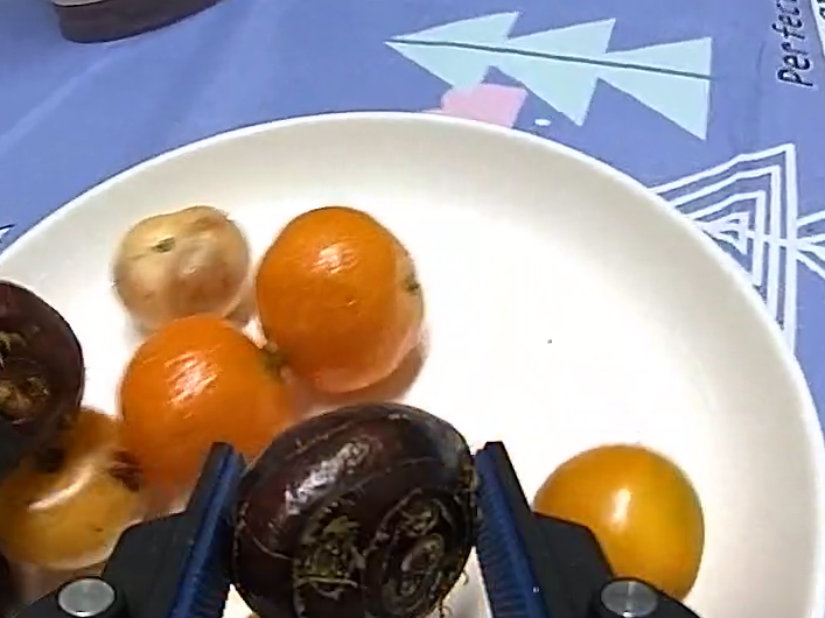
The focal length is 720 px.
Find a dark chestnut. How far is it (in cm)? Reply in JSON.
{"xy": [355, 515], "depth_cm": 9.4}
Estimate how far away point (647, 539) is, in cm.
12.1
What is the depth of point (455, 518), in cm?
10.1
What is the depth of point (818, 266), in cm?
20.5
